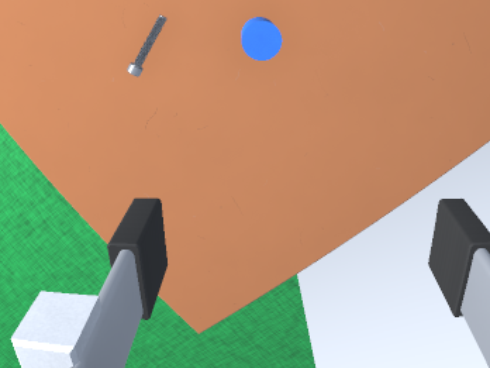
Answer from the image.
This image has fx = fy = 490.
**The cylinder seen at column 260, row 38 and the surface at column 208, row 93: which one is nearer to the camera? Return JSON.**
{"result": "cylinder seen at column 260, row 38"}

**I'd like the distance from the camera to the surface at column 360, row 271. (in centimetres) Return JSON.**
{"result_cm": 92.0}

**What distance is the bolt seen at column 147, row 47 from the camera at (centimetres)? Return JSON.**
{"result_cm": 38.9}

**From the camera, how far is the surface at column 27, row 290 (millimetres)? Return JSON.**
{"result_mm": 1340}

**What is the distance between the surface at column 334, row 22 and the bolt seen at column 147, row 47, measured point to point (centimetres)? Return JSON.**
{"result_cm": 15.8}

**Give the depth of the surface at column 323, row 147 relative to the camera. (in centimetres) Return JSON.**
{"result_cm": 43.5}

